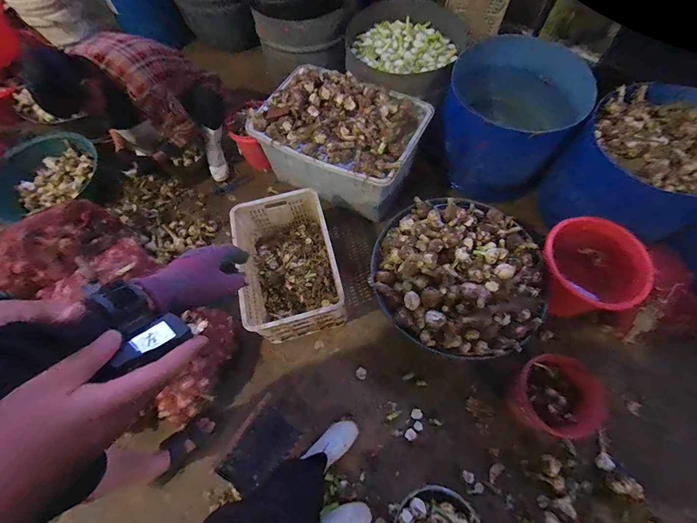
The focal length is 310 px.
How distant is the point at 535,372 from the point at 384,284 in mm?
713

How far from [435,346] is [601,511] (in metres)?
0.859

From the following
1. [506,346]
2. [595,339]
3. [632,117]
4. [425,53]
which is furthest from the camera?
[425,53]

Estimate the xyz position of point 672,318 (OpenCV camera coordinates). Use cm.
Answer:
(144.4, 25.3, 139.6)

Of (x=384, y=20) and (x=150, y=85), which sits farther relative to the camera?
(x=384, y=20)

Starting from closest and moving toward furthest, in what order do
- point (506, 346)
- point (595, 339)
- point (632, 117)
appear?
point (506, 346) → point (632, 117) → point (595, 339)

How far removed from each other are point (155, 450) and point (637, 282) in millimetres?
1812

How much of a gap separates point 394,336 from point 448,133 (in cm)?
100.1

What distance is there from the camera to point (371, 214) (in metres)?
1.467

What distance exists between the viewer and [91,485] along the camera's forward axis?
79.9 cm

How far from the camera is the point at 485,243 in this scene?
118.2 cm

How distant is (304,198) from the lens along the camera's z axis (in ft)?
4.434

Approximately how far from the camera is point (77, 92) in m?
1.163

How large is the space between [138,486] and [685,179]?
7.454ft

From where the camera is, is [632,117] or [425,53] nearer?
[632,117]

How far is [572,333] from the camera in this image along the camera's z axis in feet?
4.766

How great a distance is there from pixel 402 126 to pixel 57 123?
1.848 meters

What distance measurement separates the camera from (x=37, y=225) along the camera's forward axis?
1258 millimetres

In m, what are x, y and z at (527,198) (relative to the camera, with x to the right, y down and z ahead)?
(0.946, -0.334, 1.658)

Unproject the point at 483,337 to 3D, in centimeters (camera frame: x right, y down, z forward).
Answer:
(47.0, 26.5, 108.6)

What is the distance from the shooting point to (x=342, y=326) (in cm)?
141.0

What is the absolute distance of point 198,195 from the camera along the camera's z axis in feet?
5.572

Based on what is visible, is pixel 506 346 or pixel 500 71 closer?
pixel 506 346
